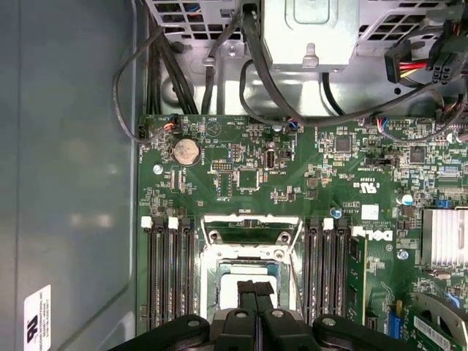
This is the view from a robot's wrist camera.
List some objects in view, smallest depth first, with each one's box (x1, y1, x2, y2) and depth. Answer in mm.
1. silver metal box: [260, 0, 360, 72]; 146 mm
2. black cable: [243, 12, 437, 127]; 154 mm
3. black cable: [239, 60, 289, 127]; 188 mm
4. black cable: [201, 12, 241, 115]; 202 mm
5. black RAM slot: [336, 219, 350, 316]; 213 mm
6. black cable: [112, 28, 165, 143]; 213 mm
7. silver heat sink: [422, 209, 468, 267]; 214 mm
8. blue connector: [387, 312, 403, 339]; 217 mm
9. blue connector: [436, 200, 450, 208]; 218 mm
10. black RAM slot: [320, 231, 333, 314]; 225 mm
11. black RAM slot: [303, 220, 319, 325]; 226 mm
12. green expansion card: [137, 116, 468, 339]; 226 mm
13. black RAM slot: [181, 218, 195, 314]; 228 mm
14. black RAM slot: [148, 217, 165, 329]; 230 mm
15. black cable: [322, 72, 346, 116]; 230 mm

